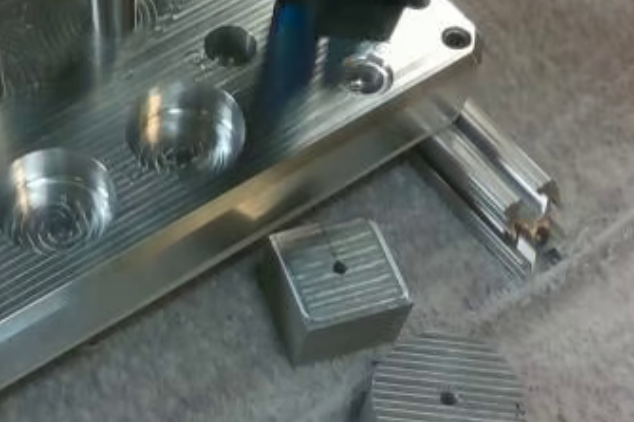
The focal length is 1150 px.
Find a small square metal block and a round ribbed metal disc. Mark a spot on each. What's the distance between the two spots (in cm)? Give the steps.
Small square metal block: at (336, 293), depth ≈ 39.3 cm
Round ribbed metal disc: at (443, 413), depth ≈ 37.3 cm
Difference in the image plane ≈ 5.0 cm
Depth difference = 39.3 − 37.3 = 2.0 cm
Distance = √(difference in the image plane² + depth difference²) = √(5.0² + 2.0²) = 5.4 cm
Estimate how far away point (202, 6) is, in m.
0.416
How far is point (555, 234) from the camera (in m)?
0.431
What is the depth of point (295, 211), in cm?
41.4
